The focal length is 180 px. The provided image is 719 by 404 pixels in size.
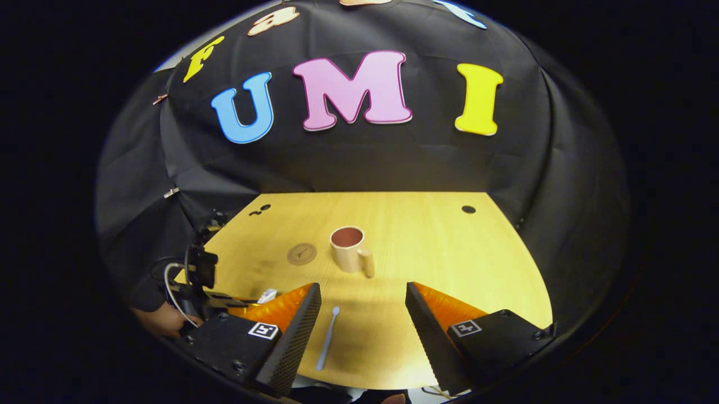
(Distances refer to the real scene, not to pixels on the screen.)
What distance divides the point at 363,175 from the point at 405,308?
0.528m

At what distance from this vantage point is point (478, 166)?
538mm

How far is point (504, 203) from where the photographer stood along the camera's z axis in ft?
1.903

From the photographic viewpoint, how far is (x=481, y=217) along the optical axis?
0.489 metres

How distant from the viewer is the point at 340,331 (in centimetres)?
26.1

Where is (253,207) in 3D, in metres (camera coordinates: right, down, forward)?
(-0.537, 0.004, 0.791)

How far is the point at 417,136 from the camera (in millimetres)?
519

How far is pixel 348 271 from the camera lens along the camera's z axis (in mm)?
394

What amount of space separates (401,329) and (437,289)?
0.122 m

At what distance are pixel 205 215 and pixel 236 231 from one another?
1.606 ft

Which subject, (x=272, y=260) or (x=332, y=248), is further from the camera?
(x=272, y=260)

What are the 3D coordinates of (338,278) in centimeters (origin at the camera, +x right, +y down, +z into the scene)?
(-5.1, 18.7, 38.6)

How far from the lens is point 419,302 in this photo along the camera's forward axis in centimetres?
10.5

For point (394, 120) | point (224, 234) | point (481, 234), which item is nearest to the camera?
point (481, 234)

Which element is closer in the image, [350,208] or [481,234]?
[481,234]

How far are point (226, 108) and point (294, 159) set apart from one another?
0.418 m

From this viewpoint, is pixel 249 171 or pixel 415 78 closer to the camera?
pixel 415 78

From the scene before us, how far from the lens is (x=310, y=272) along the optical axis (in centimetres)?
41.1

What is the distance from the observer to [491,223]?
1.506 feet

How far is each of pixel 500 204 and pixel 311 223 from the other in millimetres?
756

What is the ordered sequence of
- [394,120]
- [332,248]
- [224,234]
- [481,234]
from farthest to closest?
[224,234], [394,120], [481,234], [332,248]

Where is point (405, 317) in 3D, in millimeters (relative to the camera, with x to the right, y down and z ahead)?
(84, 234, 273)

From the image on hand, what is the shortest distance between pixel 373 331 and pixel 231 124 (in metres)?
0.895
